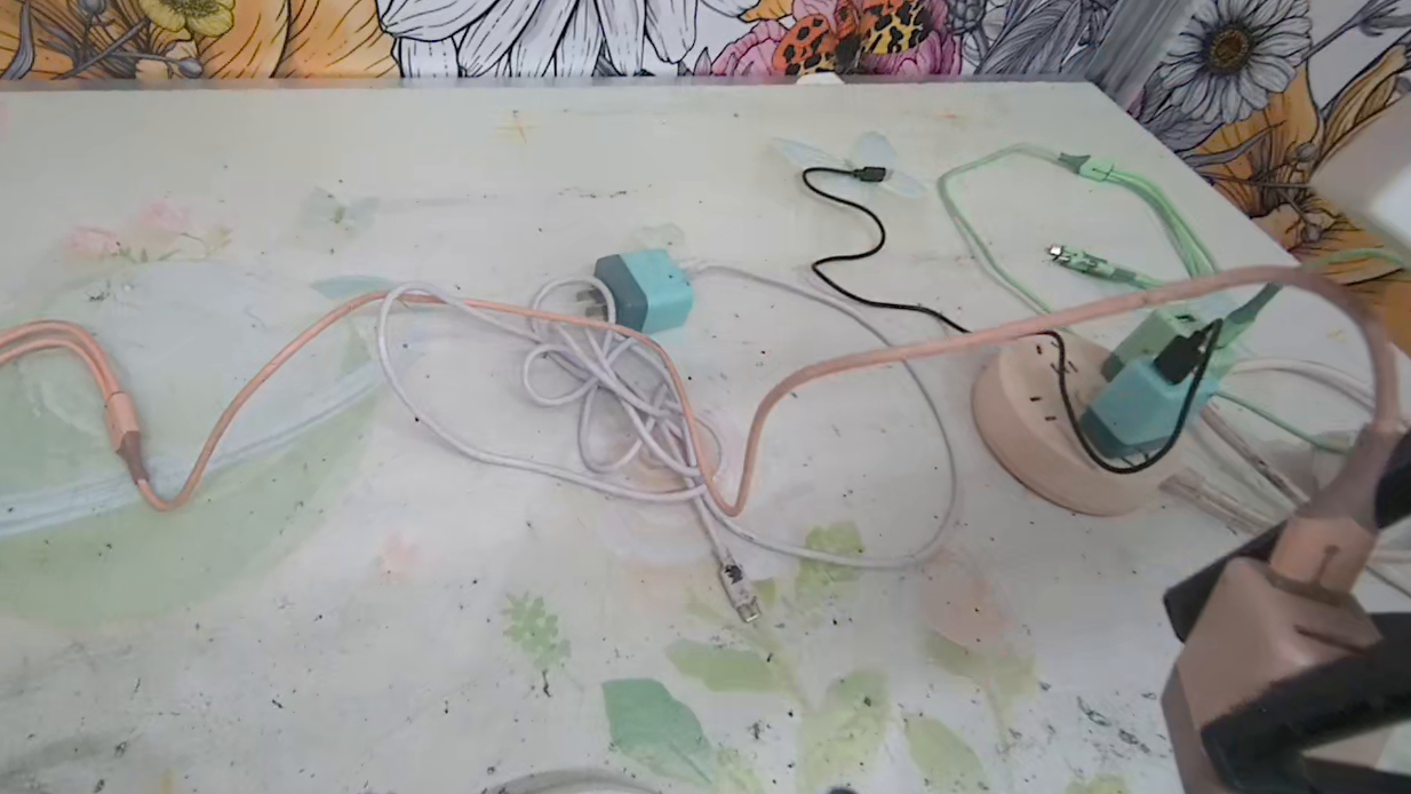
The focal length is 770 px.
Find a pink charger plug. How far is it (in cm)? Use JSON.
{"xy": [1269, 646], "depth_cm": 17.1}
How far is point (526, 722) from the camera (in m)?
0.295
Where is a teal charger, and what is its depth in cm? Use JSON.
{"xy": [643, 292], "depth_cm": 41.6}
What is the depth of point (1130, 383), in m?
0.373
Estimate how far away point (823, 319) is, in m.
0.469
